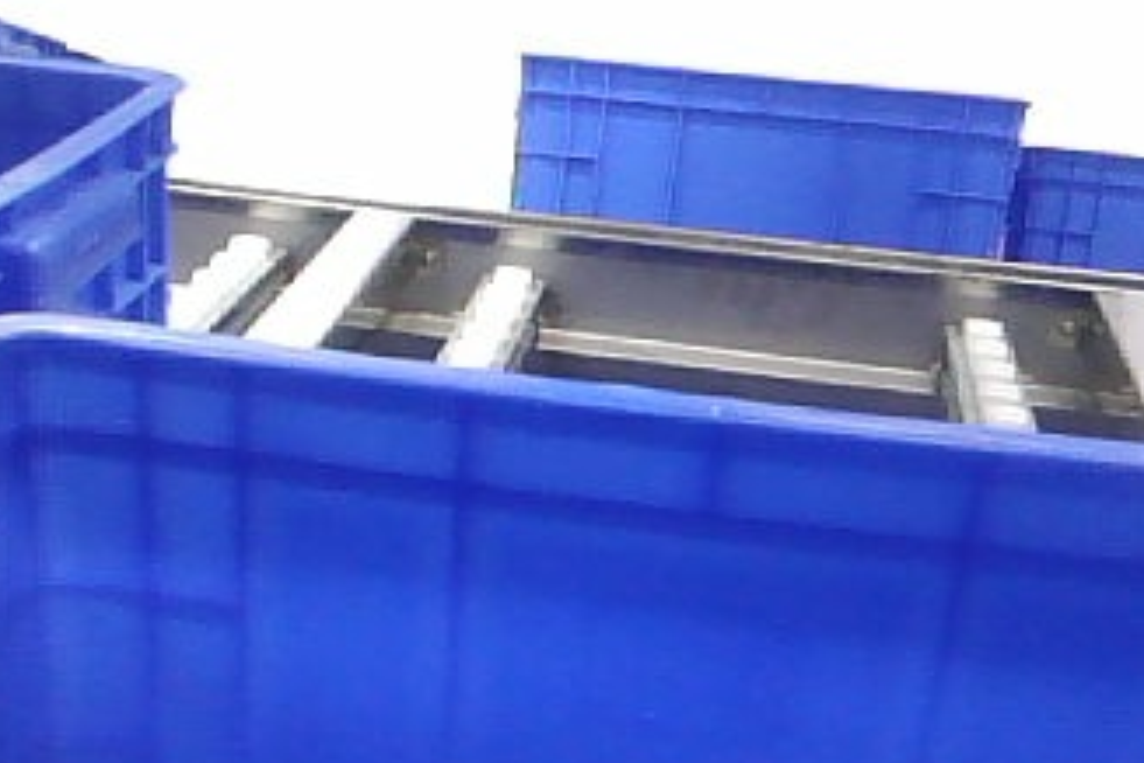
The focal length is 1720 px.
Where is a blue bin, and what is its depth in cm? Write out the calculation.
Position in the image: (659, 145)
Edge pixels: (519, 134), (1013, 179)
Span in the image = √((1013 − 519)² + (179 − 134)²) = 496 px
Actual span ≈ 41.6 cm
Distance from the camera = focal length × actual span / span in the image = 1720 × 41.6 / 496 = 144.3 cm
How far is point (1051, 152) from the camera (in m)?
1.707
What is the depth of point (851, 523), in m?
0.466
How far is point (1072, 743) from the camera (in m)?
0.485
